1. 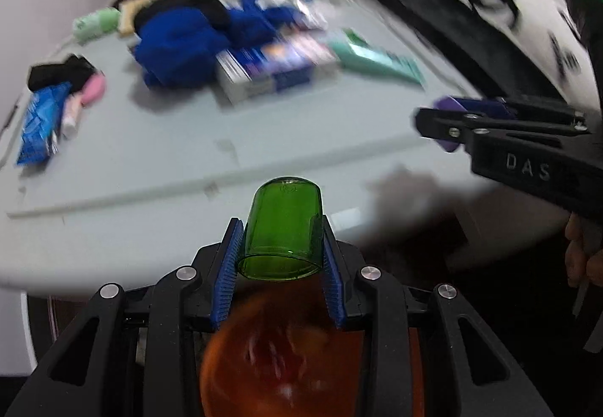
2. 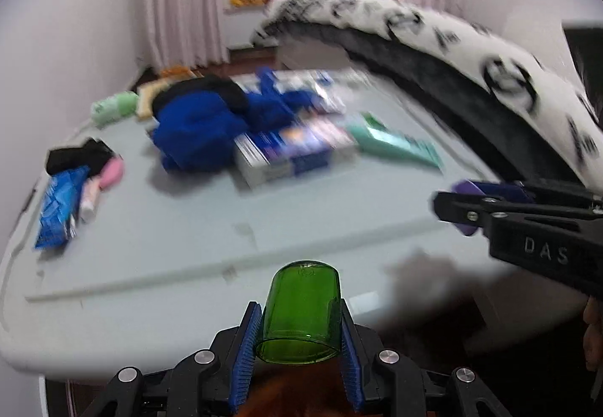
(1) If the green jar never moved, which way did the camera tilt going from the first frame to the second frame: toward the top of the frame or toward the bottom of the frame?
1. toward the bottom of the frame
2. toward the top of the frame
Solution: 2
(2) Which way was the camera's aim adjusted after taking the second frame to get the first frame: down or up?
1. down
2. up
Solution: 1
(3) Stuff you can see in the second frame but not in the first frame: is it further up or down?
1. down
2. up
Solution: 2
